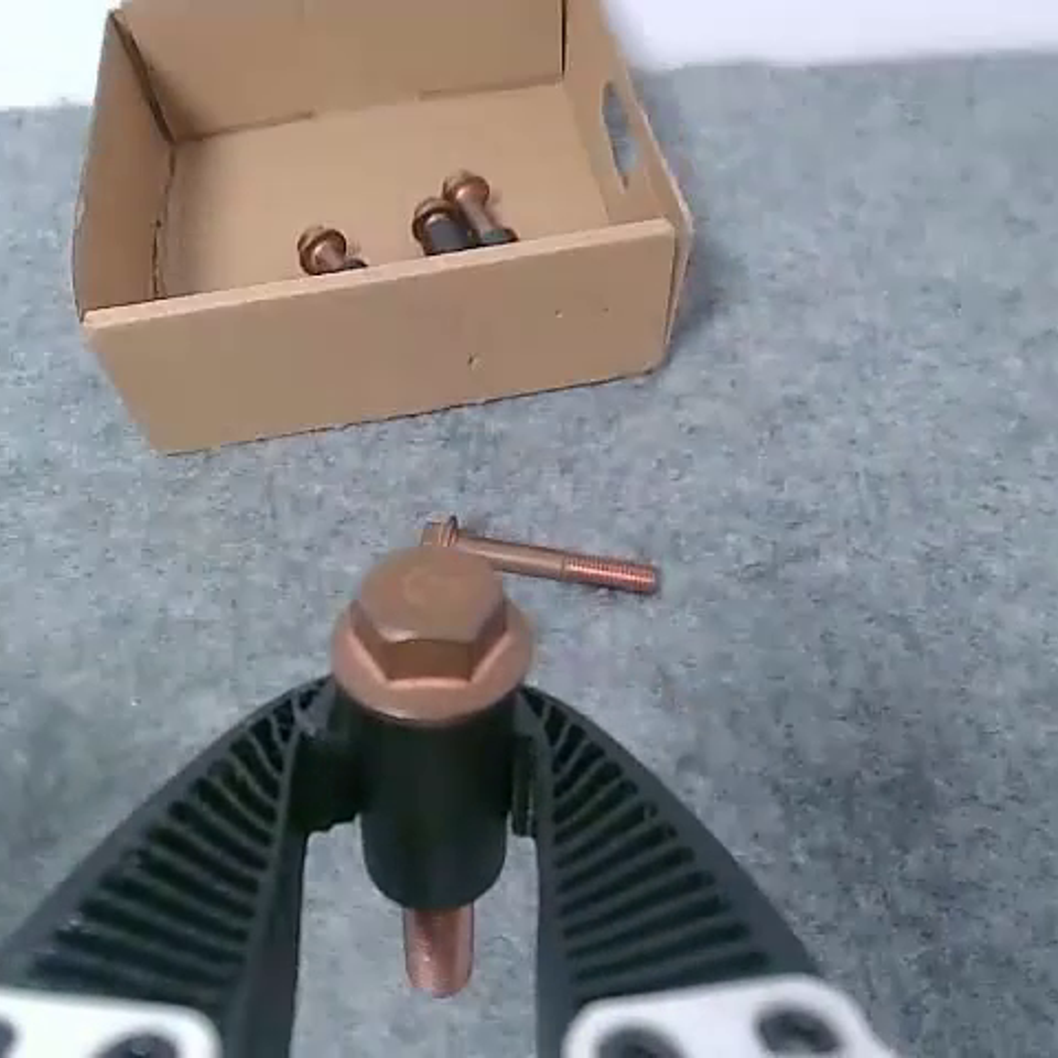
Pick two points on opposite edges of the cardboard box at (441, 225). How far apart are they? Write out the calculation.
Actual span ≈ 20.4 cm
Endpoints: (76, 225), (691, 225)
Apparent span = 691 − 76 = 615 px
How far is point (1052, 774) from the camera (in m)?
0.279
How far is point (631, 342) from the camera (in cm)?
34.6
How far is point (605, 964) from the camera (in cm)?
8.4
